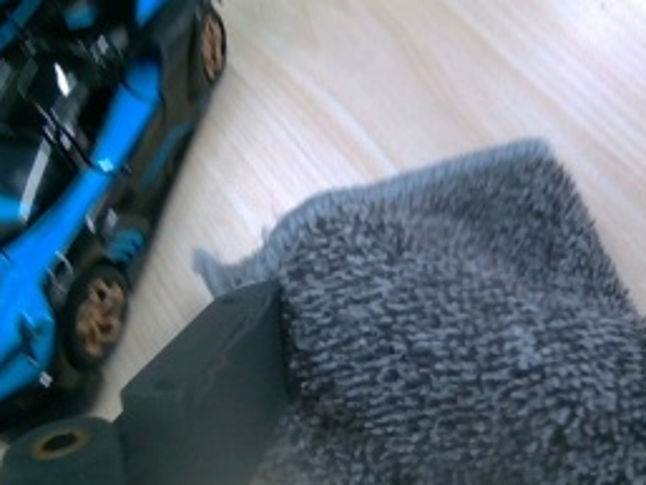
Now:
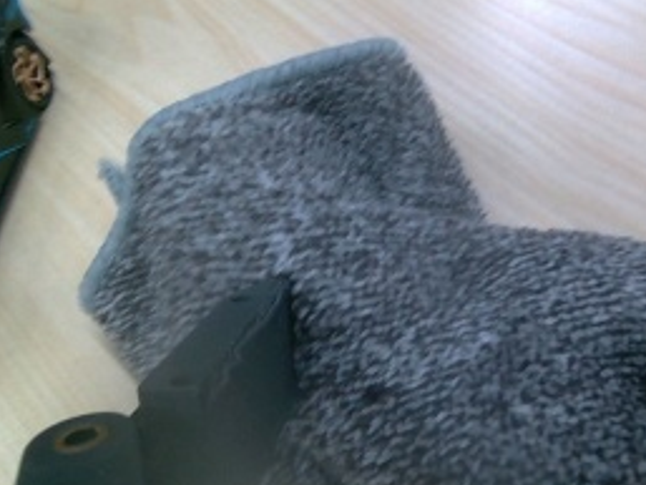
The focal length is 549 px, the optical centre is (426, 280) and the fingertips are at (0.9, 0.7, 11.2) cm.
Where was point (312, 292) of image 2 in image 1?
[574, 390]
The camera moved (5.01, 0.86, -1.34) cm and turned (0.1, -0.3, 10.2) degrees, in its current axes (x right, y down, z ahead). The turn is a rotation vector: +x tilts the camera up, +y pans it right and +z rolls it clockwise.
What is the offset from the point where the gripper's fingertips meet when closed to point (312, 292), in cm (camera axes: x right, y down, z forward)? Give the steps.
Match in image 1: (574, 390)
Lens distortion: small
Corrected for the turn = (574, 390) rotated by (-0.1, 0.3, -10.2) degrees = (594, 363)
Shift in x = 594 - 312 = 282 px
Pixels from centre = 594 - 426 = 168 px
Depth = (focal length × move right - pixels from centre × move ahead) / shift = (549 × 5.01 - 168 × (-1.34)) / 282 = (2750.49 - (-225.12)) / 282 = 2975.61 / 282 = 10.6 cm
Right of the camera = (x - centre x) × depth / focal length = (312 - 426) × 10.6 / 549 = -2.2 cm
Down from the camera = (y - centre y) × depth / focal length = (292 - 280) × 10.6 / 549 = 0.2 cm
Offset = (right, down, depth) - fingertips = (-2.2, 0.2, 10.6) - (0.9, 0.7, 11.2) = (-3.1, -0.5, -0.6) cm
If I closed now, would that point be between the fingertips? maybe
